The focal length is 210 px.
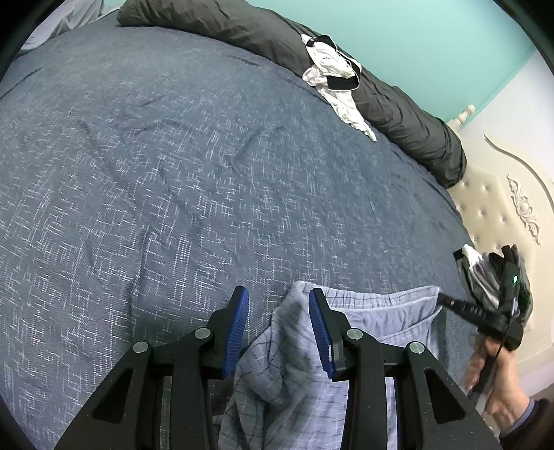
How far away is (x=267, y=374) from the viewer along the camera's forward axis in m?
0.115

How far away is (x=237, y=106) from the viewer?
0.283m

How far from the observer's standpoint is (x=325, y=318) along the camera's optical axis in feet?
0.284

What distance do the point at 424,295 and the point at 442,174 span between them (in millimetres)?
960

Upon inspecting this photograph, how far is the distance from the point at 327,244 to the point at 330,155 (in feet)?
0.670

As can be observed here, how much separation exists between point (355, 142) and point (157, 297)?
53.8 cm

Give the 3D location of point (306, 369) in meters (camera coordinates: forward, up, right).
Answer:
(0.122, -0.090, 0.019)

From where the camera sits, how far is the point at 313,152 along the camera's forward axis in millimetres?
326

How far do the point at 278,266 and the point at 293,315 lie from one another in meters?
0.047

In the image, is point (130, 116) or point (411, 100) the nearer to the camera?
point (130, 116)

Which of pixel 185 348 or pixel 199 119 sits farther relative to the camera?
pixel 199 119

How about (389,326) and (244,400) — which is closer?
(244,400)

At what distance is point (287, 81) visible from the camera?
1.579 feet

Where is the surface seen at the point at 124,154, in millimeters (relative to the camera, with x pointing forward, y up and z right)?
(149, 75, -141)

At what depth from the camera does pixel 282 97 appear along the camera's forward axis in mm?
396

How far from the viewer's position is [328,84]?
564 mm

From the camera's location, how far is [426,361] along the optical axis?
0.170 feet

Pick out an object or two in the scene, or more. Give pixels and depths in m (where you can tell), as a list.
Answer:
- checked shorts (294,373): 0.120 m
- bedspread (172,172): 0.170 m
- headboard (491,207)
- dark duvet (409,114): 0.691 m
